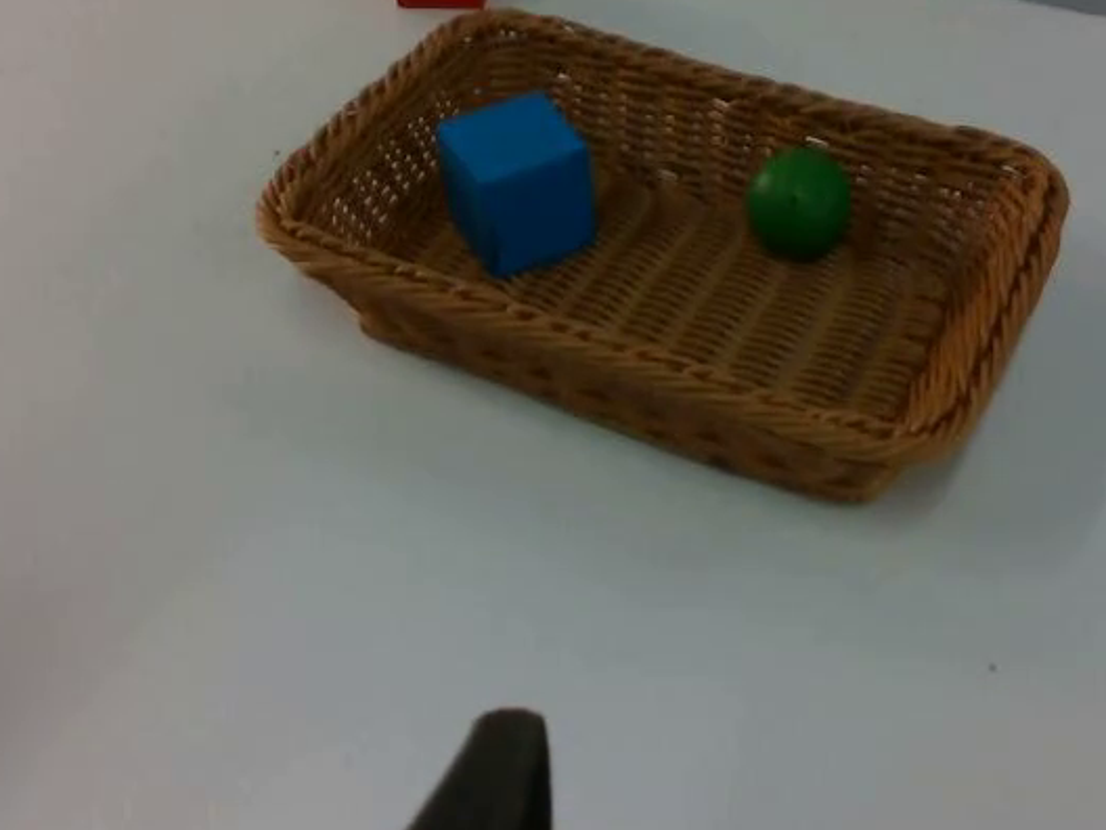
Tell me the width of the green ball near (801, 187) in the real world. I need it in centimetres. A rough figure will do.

Roughly 4 centimetres.

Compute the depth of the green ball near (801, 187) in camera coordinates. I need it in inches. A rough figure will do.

The camera is 21 inches from the green ball near (801, 187).

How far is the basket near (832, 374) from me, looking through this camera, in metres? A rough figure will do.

Maybe 0.51 metres.

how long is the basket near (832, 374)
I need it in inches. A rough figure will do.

My estimate is 12 inches.

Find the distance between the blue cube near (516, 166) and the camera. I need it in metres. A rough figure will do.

Maybe 0.51 metres.

